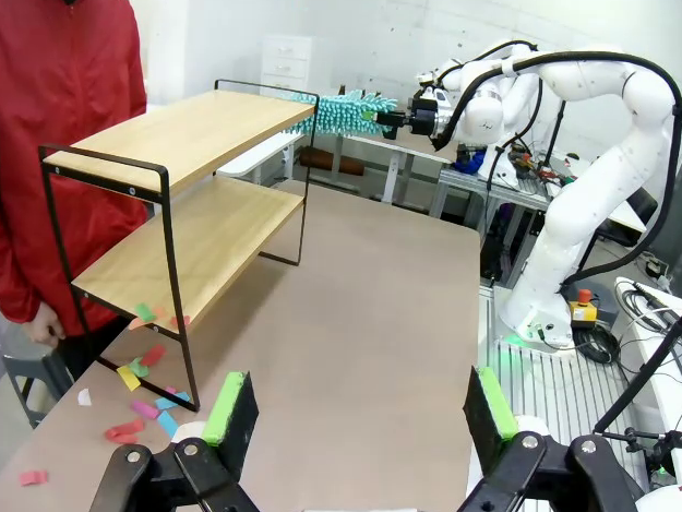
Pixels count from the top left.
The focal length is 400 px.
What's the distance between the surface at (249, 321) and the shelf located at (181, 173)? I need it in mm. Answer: around 382mm
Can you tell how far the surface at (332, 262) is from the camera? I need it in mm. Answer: around 869mm
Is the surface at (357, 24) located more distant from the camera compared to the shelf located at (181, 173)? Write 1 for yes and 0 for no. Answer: 1
